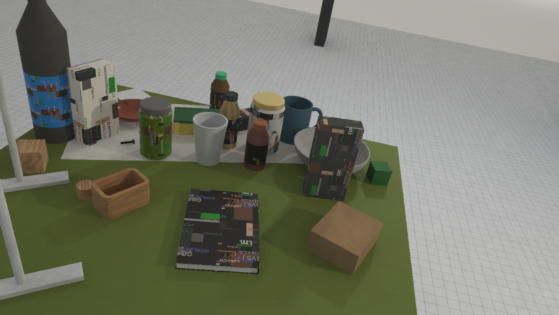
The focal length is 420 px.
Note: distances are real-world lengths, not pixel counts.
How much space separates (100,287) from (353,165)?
503mm

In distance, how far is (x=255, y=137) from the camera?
900 millimetres

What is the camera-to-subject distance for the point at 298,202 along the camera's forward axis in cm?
87.2

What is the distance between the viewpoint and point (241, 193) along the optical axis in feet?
2.77

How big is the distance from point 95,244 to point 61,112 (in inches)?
13.51

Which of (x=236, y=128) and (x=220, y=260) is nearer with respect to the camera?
(x=220, y=260)

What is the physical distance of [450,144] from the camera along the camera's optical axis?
8.896 feet

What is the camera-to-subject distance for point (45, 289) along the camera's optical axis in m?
0.61

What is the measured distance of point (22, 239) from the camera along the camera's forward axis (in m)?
0.68

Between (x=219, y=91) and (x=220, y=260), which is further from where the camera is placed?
(x=219, y=91)

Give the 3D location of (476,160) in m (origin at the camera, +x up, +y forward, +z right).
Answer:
(-0.021, 2.577, 1.206)

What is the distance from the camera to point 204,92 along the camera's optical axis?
2811 millimetres

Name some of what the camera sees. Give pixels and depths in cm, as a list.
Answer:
- mug (296, 117): 102.2 cm
- cup (209, 137): 88.1 cm
- box (93, 100): 88.7 cm
- jar (155, 128): 87.1 cm

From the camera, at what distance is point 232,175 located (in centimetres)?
91.5

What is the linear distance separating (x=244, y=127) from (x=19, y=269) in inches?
24.23

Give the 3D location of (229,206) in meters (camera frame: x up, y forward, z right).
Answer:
(-0.094, 0.804, -0.096)

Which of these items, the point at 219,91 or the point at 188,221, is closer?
the point at 188,221

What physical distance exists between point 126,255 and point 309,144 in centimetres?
51.7
